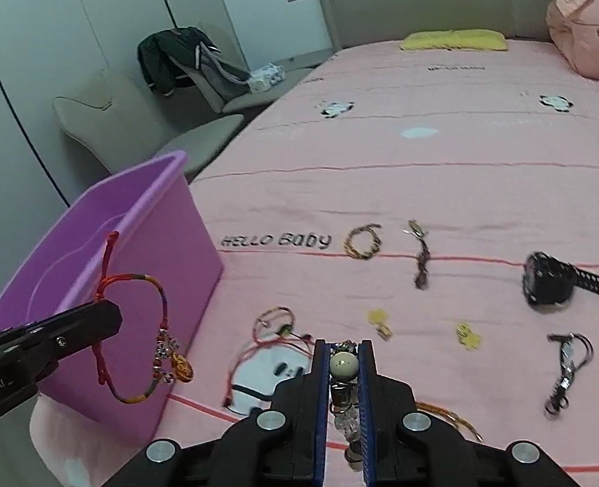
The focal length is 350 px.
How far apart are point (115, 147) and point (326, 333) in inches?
46.14

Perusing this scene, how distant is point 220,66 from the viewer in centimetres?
142.0

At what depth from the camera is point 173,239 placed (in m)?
0.413

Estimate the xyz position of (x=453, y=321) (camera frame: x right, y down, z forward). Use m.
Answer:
(0.158, 0.079, 0.331)

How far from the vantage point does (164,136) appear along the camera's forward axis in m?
1.390

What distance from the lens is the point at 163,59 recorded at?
4.408 feet

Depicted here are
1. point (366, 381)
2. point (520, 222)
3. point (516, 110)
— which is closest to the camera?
point (366, 381)

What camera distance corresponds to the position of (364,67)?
1250mm

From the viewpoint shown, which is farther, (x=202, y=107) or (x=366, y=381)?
(x=202, y=107)

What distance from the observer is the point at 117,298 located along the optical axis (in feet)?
1.035

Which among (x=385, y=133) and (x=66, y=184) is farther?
(x=66, y=184)

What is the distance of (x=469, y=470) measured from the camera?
0.053 meters

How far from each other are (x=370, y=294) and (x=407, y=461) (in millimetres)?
338

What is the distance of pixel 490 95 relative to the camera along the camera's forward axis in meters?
0.765

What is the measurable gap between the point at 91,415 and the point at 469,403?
0.358 m

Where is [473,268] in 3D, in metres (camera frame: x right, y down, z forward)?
(0.203, 0.027, 0.377)

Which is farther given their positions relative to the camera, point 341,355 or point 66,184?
point 66,184

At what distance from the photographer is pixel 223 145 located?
1154 millimetres

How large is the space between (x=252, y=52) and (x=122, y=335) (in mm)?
2217

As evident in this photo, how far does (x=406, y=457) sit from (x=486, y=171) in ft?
1.838

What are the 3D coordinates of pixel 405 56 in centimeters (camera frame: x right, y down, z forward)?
(41.0, -78.2, 125.3)

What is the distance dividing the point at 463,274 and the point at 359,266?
0.429 feet

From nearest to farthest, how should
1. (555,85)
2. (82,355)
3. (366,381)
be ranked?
(366,381), (82,355), (555,85)
